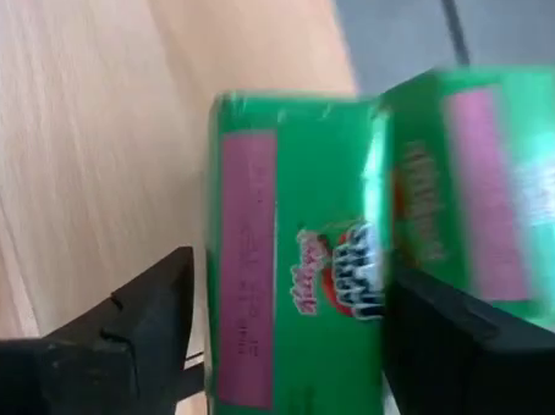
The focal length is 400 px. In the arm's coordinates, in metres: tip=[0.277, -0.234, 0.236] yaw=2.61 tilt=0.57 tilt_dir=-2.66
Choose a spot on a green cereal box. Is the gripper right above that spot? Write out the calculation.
Green cereal box: at (300, 183)
Going straight down, the gripper lands at: (284, 261)
Gap right in the image ≈ -0.009 m (measured in the arm's xy plane; from this camera angle, the point appears right of the landing spot)
Gap up in the image ≈ 0.017 m
Image right, in the arm's axes = (cos(yaw), sin(yaw)) = (cos(2.61), sin(2.61)) = (-0.862, 0.507)
Image up, in the arm's axes = (-sin(yaw), cos(yaw)) = (-0.507, -0.862)
Move = gap right × image right + gap up × image up = -0.009 × (-0.862, 0.507) + 0.017 × (-0.507, -0.862) = (-0.001, -0.019) m
Target = tip + move = (0.277, -0.234) + (-0.001, -0.019) = (0.276, -0.253) m
Distance to move = √((-0.001)² + (-0.019)²) = 0.019 m
Lined up (within 0.02 m)? 0.019 < 0.02, so yes
